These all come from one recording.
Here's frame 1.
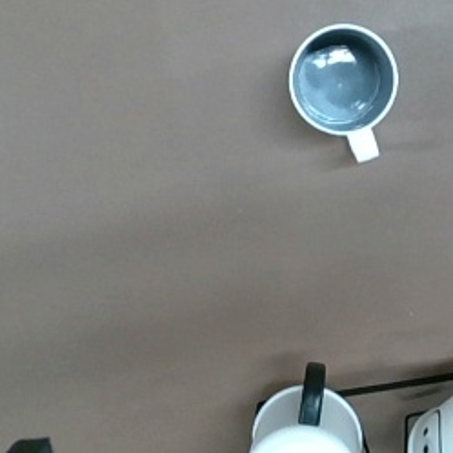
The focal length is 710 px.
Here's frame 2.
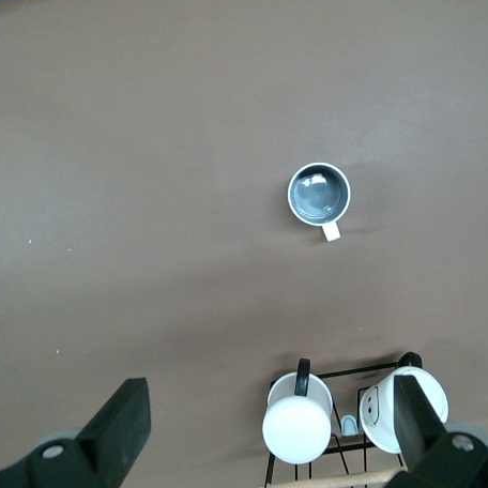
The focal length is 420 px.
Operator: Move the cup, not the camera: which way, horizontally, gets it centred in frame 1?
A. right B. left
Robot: B. left
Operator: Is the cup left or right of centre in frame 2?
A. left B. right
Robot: B. right
